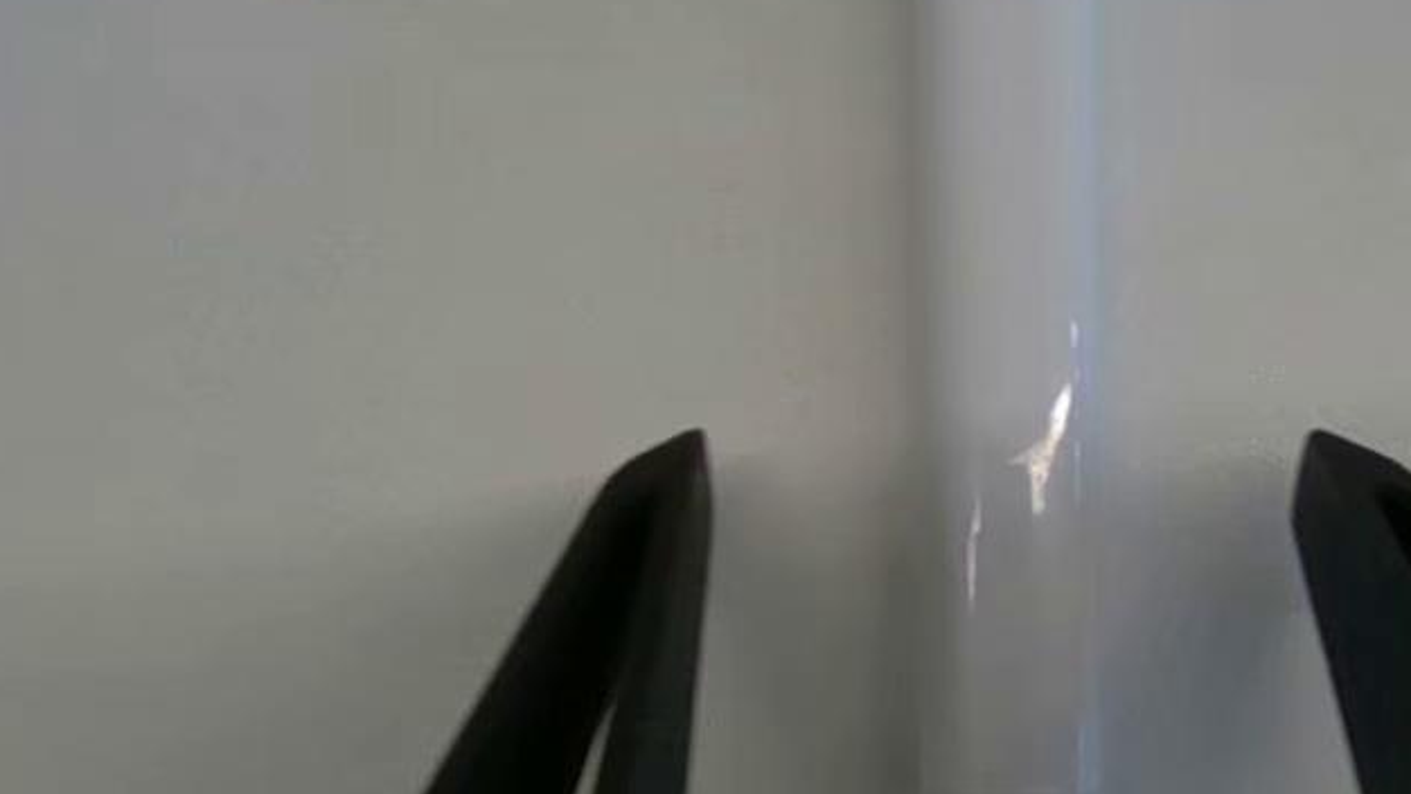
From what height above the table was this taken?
14.4 centimetres.
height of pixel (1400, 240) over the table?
0.0 centimetres.
